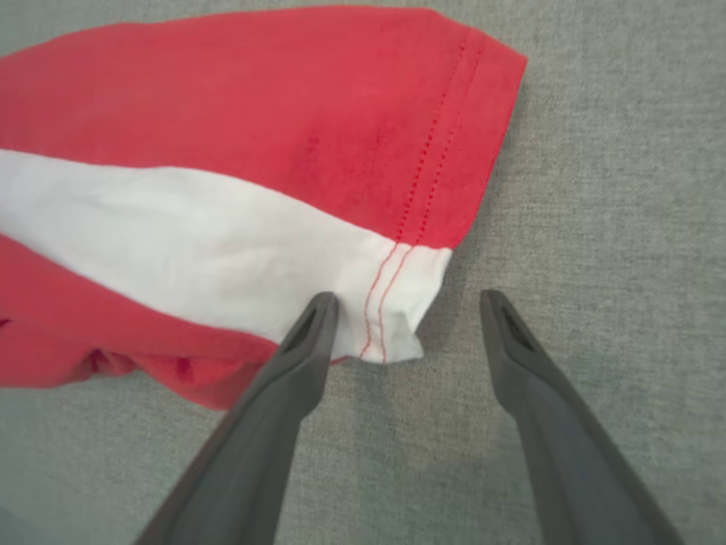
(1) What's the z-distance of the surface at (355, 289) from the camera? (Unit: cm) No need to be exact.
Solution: about 11 centimeters
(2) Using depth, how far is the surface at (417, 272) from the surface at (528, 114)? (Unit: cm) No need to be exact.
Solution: about 6 centimeters
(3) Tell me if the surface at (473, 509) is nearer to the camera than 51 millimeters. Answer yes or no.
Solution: no
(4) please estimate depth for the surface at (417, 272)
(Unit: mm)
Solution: about 103 millimeters
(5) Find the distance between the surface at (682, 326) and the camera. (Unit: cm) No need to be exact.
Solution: about 9 centimeters
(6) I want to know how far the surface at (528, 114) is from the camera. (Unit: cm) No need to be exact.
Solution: about 11 centimeters
